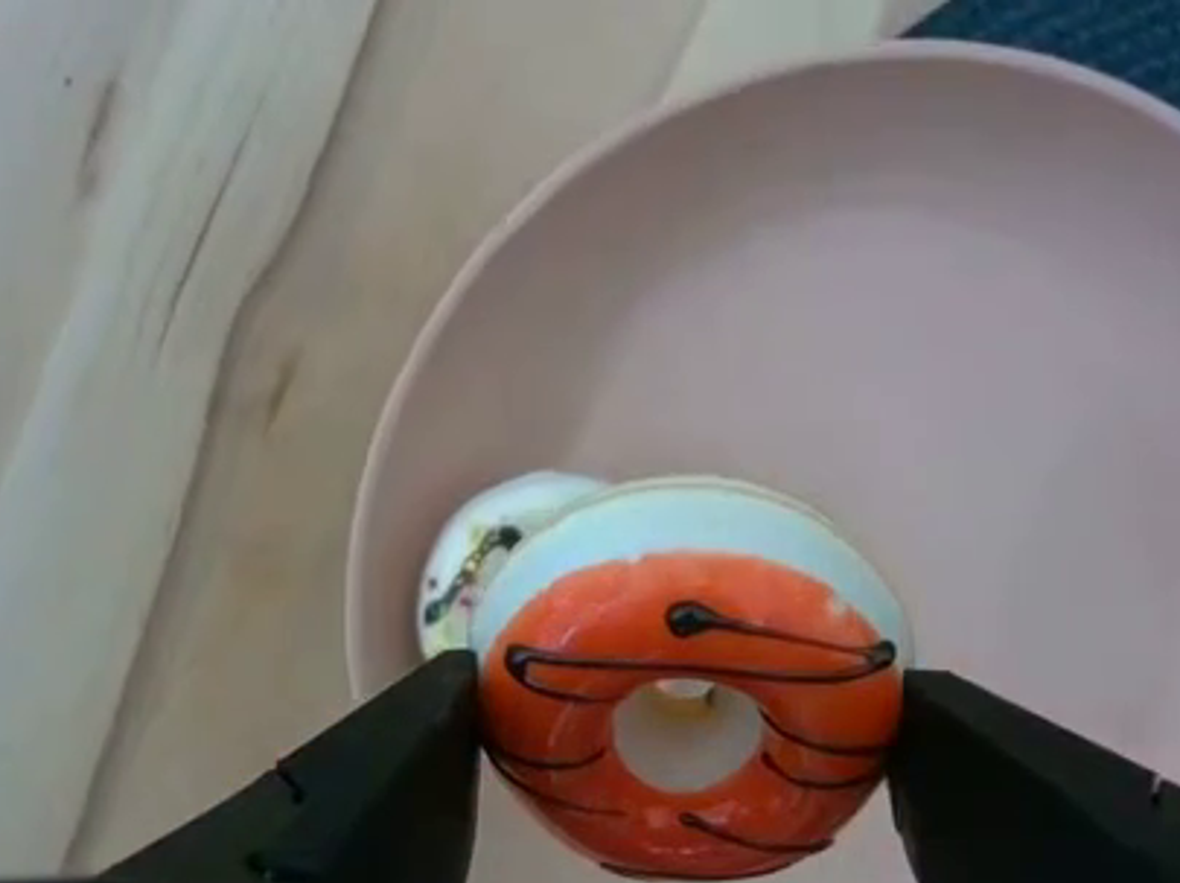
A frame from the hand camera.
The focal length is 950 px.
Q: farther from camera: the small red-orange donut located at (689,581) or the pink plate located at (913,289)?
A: pink plate
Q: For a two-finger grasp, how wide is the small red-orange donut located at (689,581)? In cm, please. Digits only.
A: 4.0
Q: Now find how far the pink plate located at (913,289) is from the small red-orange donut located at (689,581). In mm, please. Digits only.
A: 114
